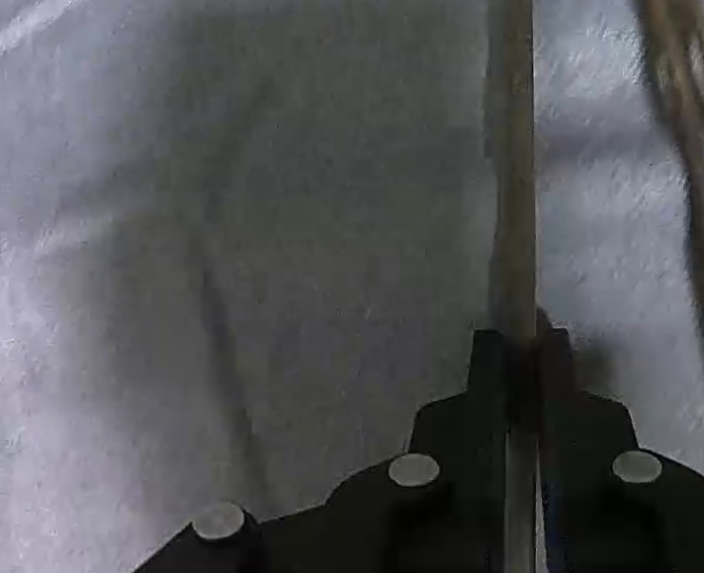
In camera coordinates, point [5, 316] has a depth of 14.8 cm.
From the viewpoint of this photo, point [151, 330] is 14.1 cm away.
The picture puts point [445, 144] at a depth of 13.3 cm.
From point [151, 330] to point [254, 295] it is 2.7 cm.
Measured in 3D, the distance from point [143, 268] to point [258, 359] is 3.5 cm.
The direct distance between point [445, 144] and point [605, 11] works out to 5.2 cm.
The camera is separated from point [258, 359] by 13.7 cm.
